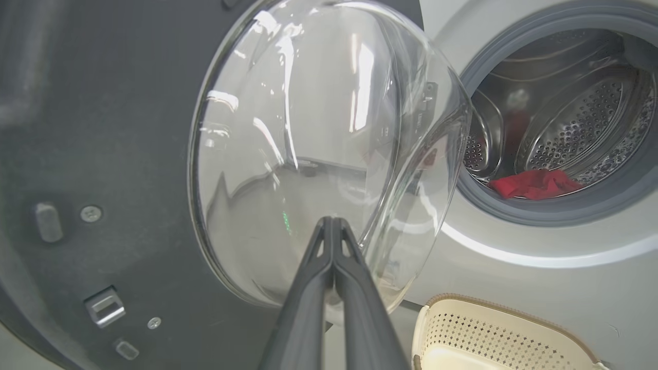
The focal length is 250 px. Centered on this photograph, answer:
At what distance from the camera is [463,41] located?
35.2 cm

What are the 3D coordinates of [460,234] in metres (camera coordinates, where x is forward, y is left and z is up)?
(0.473, -0.251, -0.101)

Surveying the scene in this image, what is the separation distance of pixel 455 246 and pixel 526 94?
1.378 feet

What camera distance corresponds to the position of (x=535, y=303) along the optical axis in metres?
0.449

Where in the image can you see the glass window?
(318, 143)

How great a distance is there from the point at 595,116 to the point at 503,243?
368 millimetres

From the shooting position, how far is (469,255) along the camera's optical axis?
469 mm

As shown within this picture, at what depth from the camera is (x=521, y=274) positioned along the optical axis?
1.442 feet

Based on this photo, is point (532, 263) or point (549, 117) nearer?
point (532, 263)

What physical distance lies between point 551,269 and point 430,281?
211 mm

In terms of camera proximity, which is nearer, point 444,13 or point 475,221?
point 444,13

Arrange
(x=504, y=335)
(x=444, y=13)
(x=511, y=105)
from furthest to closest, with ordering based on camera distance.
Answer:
(x=511, y=105), (x=504, y=335), (x=444, y=13)

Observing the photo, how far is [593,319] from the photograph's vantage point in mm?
414

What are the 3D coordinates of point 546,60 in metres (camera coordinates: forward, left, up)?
(0.520, -0.472, 0.261)

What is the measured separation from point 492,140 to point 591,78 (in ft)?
0.770

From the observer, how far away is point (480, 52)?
0.348 metres

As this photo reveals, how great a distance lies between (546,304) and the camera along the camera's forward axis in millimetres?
441

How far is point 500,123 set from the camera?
2.154 ft
